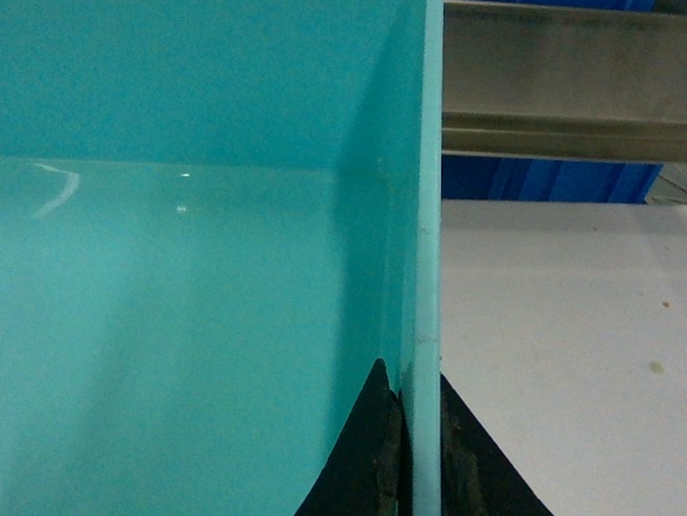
Q1. The spot at pixel (x=467, y=385) or the spot at pixel (x=115, y=160): which one is nearer the camera? Reply in plain English.
A1. Should be the spot at pixel (x=115, y=160).

Q2. The spot at pixel (x=536, y=94) is how far from the spot at pixel (x=115, y=160)? Give it in cm. Reply in plain English.
A2. Approximately 25.4 cm.

Q3. Give me the depth of the spot at pixel (x=372, y=400). Give it in cm. Reply in plain English.
A3. 8.2 cm.

Q4. The spot at pixel (x=372, y=400) and the spot at pixel (x=280, y=429): distance? Give it in cm. Reply in plain English.
A4. 10.0 cm or so.

Q5. What's the camera's distance to the spot at pixel (x=333, y=119)? Give it in cm. Reply in plain English.
A5. Estimated at 19.0 cm.

Q6. Range to the spot at pixel (x=303, y=301)? Give it in cm. Reply in plain English.
A6. 19.1 cm, roughly.

